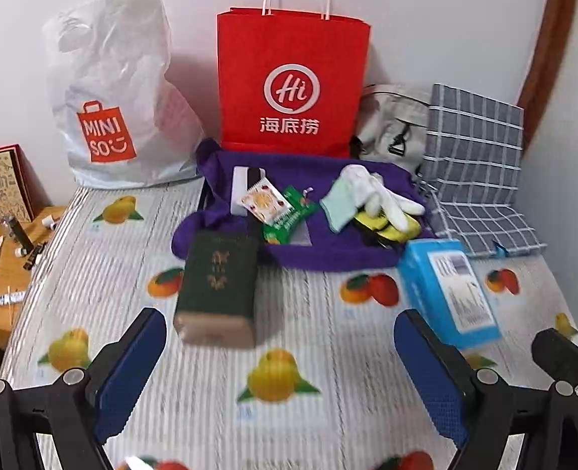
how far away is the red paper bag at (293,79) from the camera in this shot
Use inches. Around 16.8in.
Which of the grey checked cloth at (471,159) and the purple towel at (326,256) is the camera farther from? The grey checked cloth.
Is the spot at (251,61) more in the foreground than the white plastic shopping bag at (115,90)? No.
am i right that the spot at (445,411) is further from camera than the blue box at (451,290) No.
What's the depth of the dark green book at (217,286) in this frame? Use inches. Around 12.0in.
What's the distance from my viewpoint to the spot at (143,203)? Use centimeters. Around 45.5cm.
